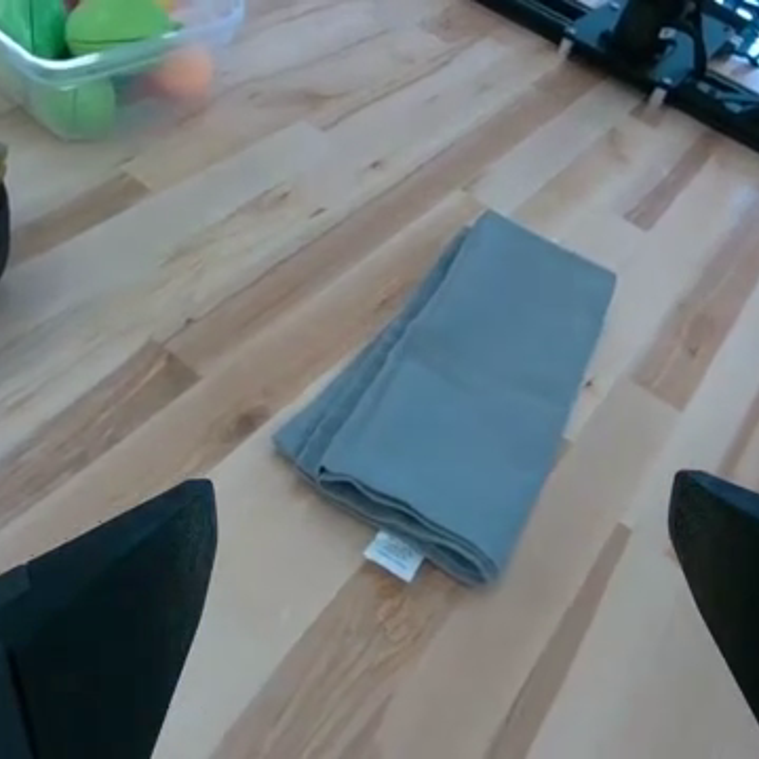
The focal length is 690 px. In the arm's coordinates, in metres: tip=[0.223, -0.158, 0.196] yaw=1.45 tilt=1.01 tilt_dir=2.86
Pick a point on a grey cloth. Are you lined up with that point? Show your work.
Grey cloth: at (424, 439)
Going straight down, the gripper lands at: (278, 738)
Error right in the image ~ 0.062 m
Error up in the image ~ 0.139 m
Image right, in the arm's axes = (cos(yaw), sin(yaw)) = (cos(1.45), sin(1.45)) = (0.121, 0.993)
Image up, in the arm's axes = (-sin(yaw), cos(yaw)) = (-0.993, 0.121)
Move = error right * image right + error up * image up = 0.062 * (0.121, 0.993) + 0.139 * (-0.993, 0.121) = (-0.131, 0.078) m
New position = tip + move = (0.223, -0.158) + (-0.131, 0.078) = (0.092, -0.080) m
Distance to move = sqrt((-0.131)**2 + 0.078**2) = 0.152 m
Lined up (within 0.02 m)? 0.152 >= 0.02, so no
